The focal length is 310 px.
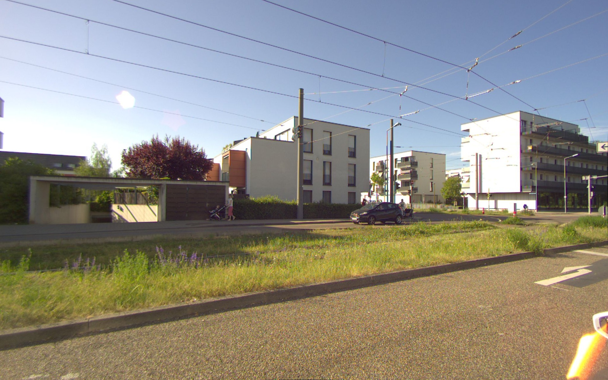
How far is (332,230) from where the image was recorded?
45.7ft

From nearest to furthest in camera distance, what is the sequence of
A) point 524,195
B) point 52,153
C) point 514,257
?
point 514,257 < point 524,195 < point 52,153

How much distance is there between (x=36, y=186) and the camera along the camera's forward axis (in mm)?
17583

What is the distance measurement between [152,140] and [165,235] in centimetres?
1855

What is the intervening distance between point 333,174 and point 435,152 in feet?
188

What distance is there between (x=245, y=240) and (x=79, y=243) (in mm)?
5199

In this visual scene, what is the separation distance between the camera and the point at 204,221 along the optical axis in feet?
62.2

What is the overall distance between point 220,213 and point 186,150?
10199 mm

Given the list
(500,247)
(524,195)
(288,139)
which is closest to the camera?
(500,247)

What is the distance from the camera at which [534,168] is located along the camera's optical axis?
181 ft

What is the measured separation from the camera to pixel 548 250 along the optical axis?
852 cm

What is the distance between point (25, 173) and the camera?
65.8 feet

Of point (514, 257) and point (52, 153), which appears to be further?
point (52, 153)

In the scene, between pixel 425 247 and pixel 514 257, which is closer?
pixel 514 257

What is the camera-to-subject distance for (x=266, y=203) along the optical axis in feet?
76.7

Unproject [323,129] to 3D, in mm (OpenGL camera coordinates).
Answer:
(1677, 6042, -31080)

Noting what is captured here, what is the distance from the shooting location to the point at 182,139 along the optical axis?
28.5m

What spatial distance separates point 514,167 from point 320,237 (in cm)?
5487

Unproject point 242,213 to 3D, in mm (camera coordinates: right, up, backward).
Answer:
(-4573, -1490, -22421)

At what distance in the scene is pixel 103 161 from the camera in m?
50.3

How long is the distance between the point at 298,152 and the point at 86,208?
25734 millimetres

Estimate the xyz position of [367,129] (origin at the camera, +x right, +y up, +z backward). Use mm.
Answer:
(6674, 6530, -34068)

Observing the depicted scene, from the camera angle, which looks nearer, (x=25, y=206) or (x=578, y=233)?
(x=578, y=233)
